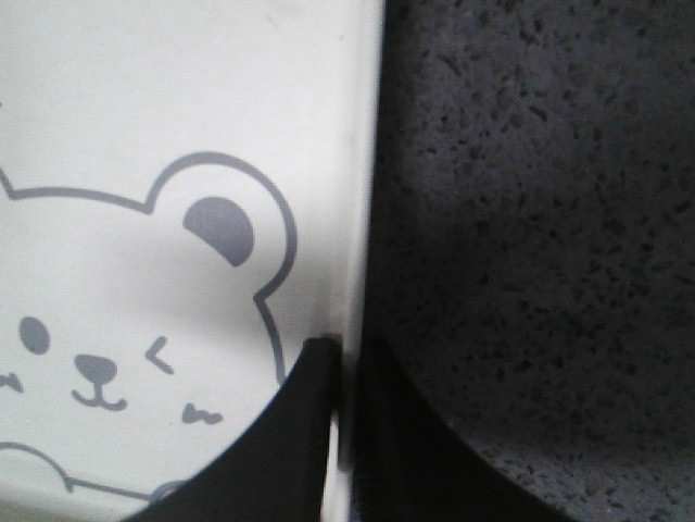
(1) Work out which of point column 158, row 351 and point column 379, row 140 is closer to the camera.
Solution: point column 379, row 140
(2) Given point column 257, row 390 and point column 655, row 90, return the one closer to the camera.
Solution: point column 655, row 90
(3) Please tell me the depth of the tray at column 164, row 109 as seen from the camera. In mm, please. Leave out the unit.
Solution: 114
(4) Estimate how far from the lens point column 42, row 328 is. In mm, please. Leave out the unit.
Solution: 137
(5) Between point column 396, row 102 and point column 180, row 497, which is nearer the lens?
Solution: point column 180, row 497
(6) Any idea how far point column 396, row 102 is from the tray at column 164, row 109 in mm? Leave out the unit.
Solution: 49
(7) Point column 257, row 390 is how far from point column 655, row 90 in mm? Leave out the unit.
Solution: 104
